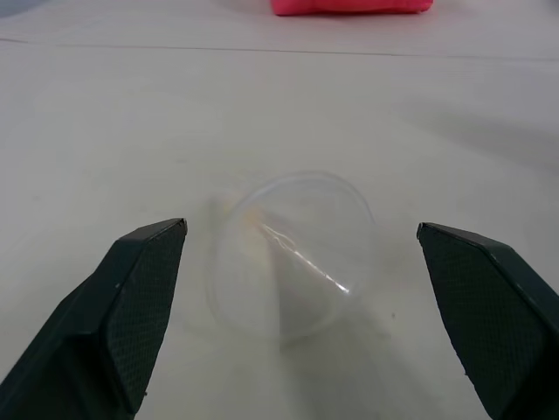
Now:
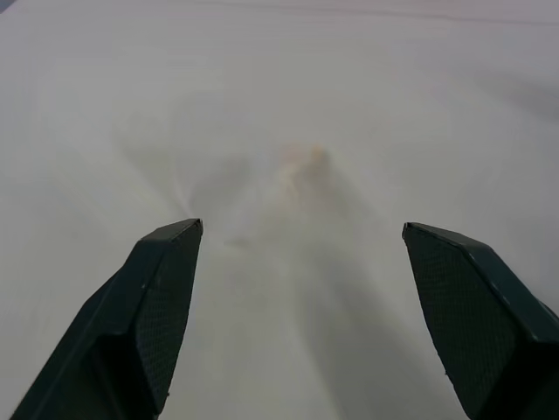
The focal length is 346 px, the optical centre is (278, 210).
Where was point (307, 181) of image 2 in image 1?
[212, 233]
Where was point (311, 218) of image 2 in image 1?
[205, 275]
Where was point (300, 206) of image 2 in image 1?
[196, 262]
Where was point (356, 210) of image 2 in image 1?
[257, 264]
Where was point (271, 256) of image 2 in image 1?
hidden
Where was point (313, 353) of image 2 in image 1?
out of view
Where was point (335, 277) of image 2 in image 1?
[213, 346]
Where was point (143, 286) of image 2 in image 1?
on the gripper
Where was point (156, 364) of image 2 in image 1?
on the gripper
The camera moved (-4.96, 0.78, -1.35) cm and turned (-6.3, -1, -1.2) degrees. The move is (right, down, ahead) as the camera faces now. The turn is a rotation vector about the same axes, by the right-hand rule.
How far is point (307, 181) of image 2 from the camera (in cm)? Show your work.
In image 1: (212, 233)
Lens distortion: small
Without the rotation = (212, 233) rotated by (6.3, 1, 1.2) degrees = (218, 194)
Parallax in x = 218 − 307 = -89 px
Pixels from centre = 218 − 278 = -60 px
Depth = (focal length × move right − pixels from centre × move ahead) ÷ parallax = (346 × (-4.96) − (-60) × (-1.35)) ÷ (-89) = (-1716.16 − 81) ÷ (-89) = -1797.16 ÷ (-89) = 20.2 cm
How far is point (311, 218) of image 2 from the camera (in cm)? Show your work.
In image 1: (205, 275)
Lens distortion: small
Without the rotation = (205, 275) rotated by (6.3, 1, 1.2) degrees = (211, 235)
Parallax in x = 211 − 311 = -100 px
Pixels from centre = 211 − 278 = -67 px
Depth = (focal length × move right − pixels from centre × move ahead) ÷ parallax = (346 × (-4.96) − (-67) × (-1.35)) ÷ (-100) = (-1716.16 − 90.45) ÷ (-100) = -1806.61 ÷ (-100) = 18.1 cm
